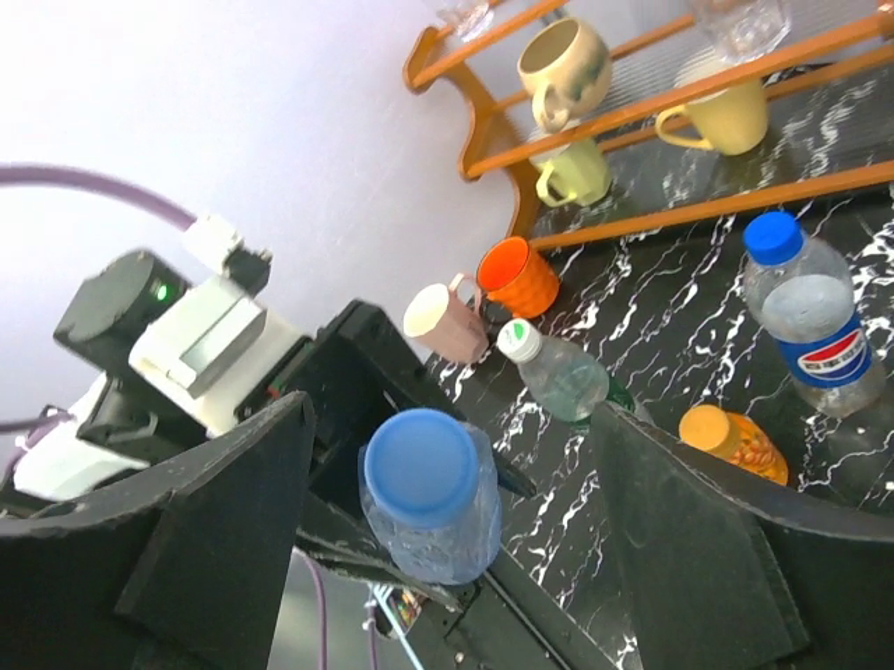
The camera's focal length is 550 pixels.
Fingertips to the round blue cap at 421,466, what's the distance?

Distance is 2.0cm.

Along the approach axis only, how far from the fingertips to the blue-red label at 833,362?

Around 16.0cm forward.

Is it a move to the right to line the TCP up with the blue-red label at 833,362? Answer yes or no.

Yes

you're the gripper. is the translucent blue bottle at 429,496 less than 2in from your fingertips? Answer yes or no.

Yes

